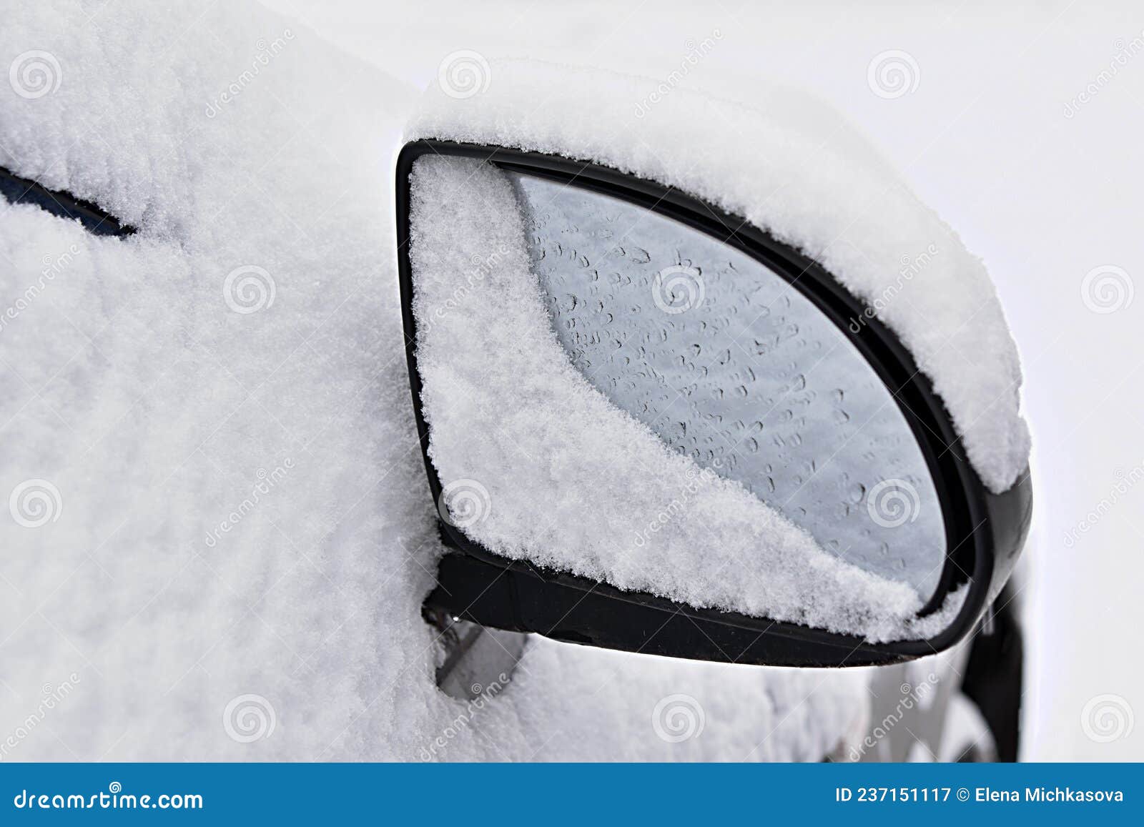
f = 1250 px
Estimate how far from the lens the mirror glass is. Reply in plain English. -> The mirror glass has a depth from the camera of 436 mm.
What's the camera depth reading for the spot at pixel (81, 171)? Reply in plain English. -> Looking through the camera, the spot at pixel (81, 171) is about 433 mm away.
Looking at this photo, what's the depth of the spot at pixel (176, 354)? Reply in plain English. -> The camera depth at the spot at pixel (176, 354) is 428 mm.
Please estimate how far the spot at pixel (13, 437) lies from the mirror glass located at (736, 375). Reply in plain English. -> The actual distance between the spot at pixel (13, 437) and the mirror glass located at (736, 375) is close to 239 mm.
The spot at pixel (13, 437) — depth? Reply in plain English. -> The spot at pixel (13, 437) has a depth from the camera of 399 mm.
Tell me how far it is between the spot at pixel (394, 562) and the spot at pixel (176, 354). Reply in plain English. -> From the spot at pixel (394, 562) to the spot at pixel (176, 354) it is 108 mm.
